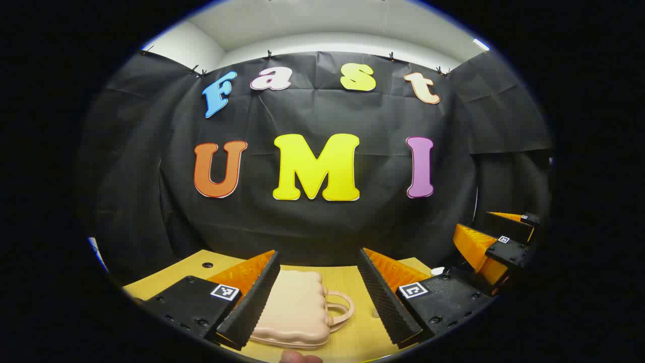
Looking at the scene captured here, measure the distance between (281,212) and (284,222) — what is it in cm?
4.9

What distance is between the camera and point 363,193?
2.064ft

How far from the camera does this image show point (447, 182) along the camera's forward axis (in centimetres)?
62.4

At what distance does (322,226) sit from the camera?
62.2 cm

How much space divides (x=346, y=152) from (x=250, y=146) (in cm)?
41.7

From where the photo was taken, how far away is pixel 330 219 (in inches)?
24.55

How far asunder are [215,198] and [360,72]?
1042mm

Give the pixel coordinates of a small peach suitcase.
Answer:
(294, 310)

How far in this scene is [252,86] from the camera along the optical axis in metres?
0.643

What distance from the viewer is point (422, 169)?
2.056ft

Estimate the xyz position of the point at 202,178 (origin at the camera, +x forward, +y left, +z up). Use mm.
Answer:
(620, 578, 24)

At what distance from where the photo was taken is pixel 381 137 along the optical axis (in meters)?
0.638

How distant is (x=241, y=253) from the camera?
0.616 m

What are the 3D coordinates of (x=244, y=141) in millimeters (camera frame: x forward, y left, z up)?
(633, 345, 209)

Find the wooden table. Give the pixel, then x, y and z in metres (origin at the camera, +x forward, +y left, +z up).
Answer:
(352,282), at (0.488, -0.119, -0.427)

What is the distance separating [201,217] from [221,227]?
0.449 feet
